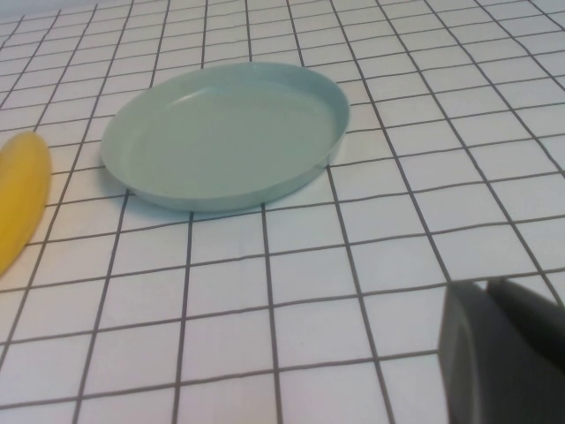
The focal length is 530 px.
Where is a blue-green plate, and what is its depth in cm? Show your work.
Location: (226, 133)
Edges: (103, 162), (349, 113)
Size in the image = sqrt((349 - 103)^2 + (162 - 113)^2) = 251 px
Actual size ≈ 18.3 cm
Distance from the camera = focal length * actual size / size in the image = 530 * 18.3 / 251 = 38.6 cm
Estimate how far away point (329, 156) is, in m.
0.370
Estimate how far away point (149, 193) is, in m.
0.354
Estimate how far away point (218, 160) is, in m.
0.399
